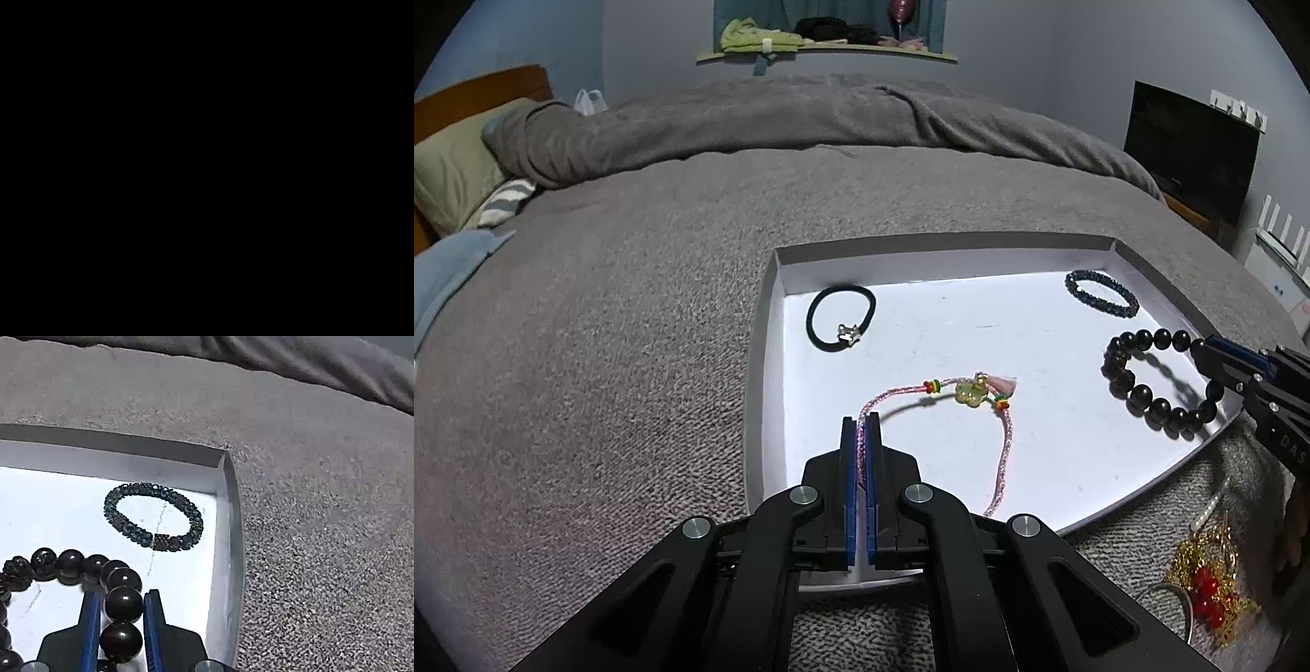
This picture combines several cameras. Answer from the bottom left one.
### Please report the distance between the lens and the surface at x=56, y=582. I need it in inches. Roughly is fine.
6 in

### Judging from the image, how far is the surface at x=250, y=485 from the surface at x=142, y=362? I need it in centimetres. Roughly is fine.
38 cm

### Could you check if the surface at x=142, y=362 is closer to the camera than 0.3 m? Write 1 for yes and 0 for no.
0

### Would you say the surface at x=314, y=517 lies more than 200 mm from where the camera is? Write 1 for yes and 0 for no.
1

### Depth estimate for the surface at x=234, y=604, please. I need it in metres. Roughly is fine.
0.14 m

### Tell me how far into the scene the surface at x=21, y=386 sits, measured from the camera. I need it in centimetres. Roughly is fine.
41 cm

